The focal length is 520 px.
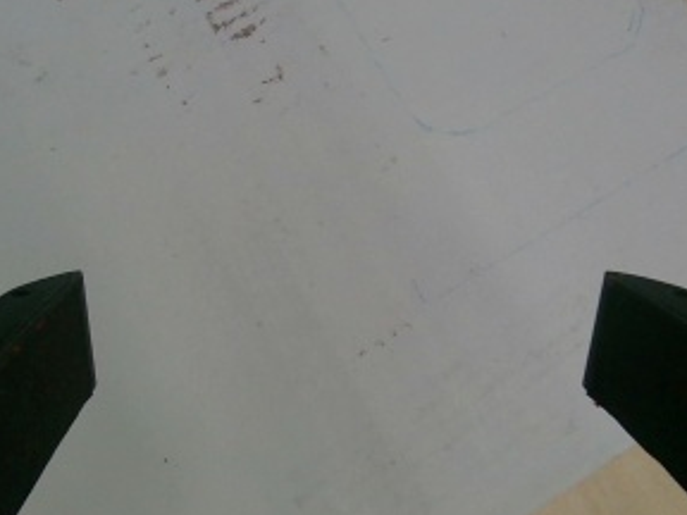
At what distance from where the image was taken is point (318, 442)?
270 millimetres

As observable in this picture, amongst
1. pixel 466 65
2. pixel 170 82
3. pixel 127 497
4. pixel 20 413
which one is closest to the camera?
pixel 20 413

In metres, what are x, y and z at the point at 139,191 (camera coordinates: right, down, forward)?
(-0.113, -0.036, 0.276)

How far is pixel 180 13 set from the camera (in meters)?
0.30

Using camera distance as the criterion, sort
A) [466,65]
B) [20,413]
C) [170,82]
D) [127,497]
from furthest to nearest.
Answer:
[466,65], [170,82], [127,497], [20,413]

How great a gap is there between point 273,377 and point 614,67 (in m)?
0.28

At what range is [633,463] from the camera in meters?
0.30

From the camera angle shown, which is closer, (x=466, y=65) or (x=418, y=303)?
(x=418, y=303)

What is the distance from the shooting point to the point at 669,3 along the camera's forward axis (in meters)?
0.36

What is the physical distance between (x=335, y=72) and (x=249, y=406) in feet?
0.65

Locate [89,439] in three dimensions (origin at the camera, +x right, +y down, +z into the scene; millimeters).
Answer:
(-129, 93, 250)

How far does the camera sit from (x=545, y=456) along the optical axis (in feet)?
0.95

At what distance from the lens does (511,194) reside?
314 mm

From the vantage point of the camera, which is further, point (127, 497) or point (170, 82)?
point (170, 82)

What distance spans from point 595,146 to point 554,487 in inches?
7.81

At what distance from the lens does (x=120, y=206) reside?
273 mm

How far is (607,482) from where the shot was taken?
0.29 m

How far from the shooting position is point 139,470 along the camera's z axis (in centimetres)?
25.2

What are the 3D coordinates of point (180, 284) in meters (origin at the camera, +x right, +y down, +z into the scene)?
(-0.088, 0.015, 0.272)

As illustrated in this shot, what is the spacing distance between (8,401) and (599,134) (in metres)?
0.35

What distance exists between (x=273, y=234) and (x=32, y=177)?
0.447ft

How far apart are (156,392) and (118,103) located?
16.2cm

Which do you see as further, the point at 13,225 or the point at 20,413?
the point at 13,225
